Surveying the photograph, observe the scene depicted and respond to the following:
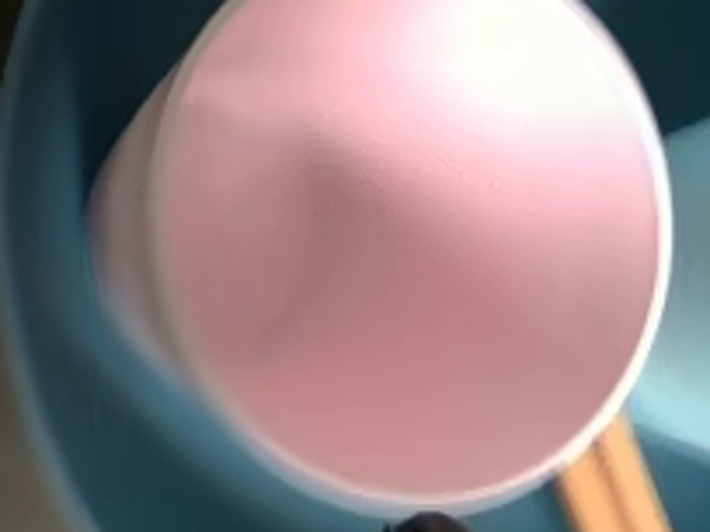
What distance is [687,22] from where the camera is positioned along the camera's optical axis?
0.887 feet

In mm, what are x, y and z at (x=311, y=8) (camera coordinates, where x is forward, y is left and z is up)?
(157, 6, 36)

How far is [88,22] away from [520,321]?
85 millimetres

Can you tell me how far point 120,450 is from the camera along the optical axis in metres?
0.20

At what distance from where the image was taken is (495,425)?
0.17m

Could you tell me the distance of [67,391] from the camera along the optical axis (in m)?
0.19

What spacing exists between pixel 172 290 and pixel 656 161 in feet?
0.24

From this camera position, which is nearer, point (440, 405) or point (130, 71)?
point (440, 405)

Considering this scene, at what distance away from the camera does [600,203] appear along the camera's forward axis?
6.85 inches

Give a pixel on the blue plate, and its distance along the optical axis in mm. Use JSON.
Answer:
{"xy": [120, 71], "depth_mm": 207}

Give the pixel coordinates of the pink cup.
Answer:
(405, 213)

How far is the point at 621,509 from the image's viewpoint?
8.61 inches

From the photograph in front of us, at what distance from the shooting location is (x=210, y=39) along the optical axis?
141mm

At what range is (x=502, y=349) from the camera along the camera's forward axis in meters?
0.18

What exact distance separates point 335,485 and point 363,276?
0.08 m

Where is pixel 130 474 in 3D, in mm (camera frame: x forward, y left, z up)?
(201, 40, -37)

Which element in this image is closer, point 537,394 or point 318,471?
point 318,471

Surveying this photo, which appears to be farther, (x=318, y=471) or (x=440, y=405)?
(x=440, y=405)

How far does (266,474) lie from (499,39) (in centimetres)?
10.7
